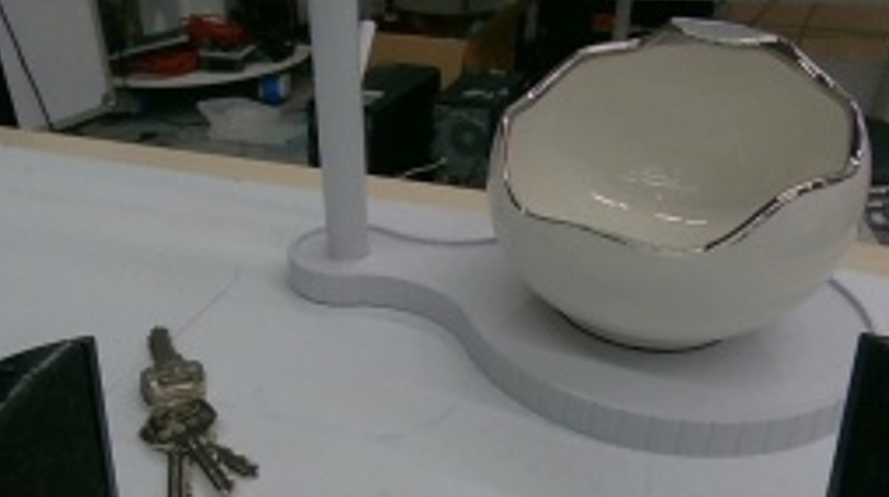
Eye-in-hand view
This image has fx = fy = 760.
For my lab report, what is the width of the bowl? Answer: 127 mm
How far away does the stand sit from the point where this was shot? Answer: 276 mm
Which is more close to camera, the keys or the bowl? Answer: the keys
